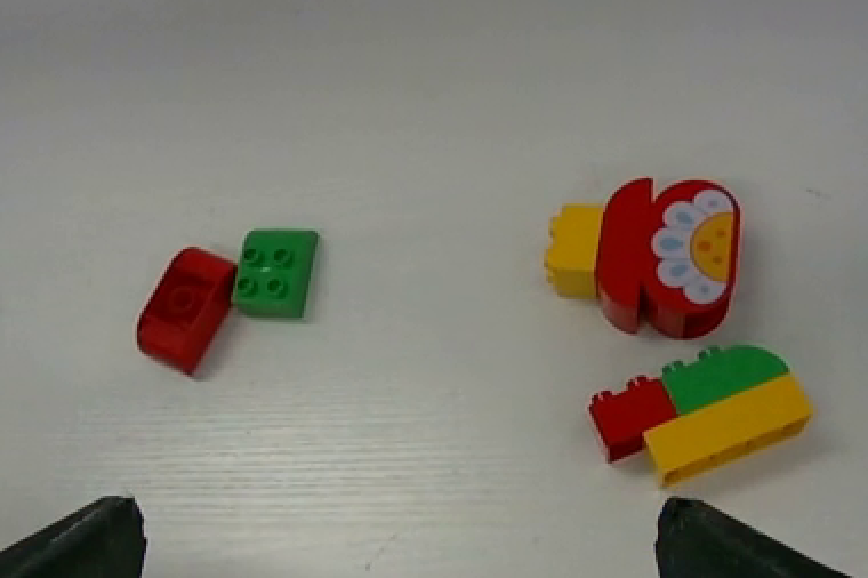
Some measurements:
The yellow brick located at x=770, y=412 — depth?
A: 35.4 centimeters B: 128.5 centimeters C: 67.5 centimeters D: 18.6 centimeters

A

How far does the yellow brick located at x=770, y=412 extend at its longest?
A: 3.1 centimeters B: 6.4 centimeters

B

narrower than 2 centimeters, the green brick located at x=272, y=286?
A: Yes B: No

B

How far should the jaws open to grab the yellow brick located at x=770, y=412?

2.4 centimeters.

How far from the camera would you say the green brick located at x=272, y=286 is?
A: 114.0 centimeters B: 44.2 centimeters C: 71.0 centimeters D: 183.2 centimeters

B

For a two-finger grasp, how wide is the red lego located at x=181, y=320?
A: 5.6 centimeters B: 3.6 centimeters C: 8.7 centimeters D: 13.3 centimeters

B

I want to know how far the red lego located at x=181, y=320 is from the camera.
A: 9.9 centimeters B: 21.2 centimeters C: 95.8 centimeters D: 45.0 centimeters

D

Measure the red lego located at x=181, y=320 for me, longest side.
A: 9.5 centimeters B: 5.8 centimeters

B

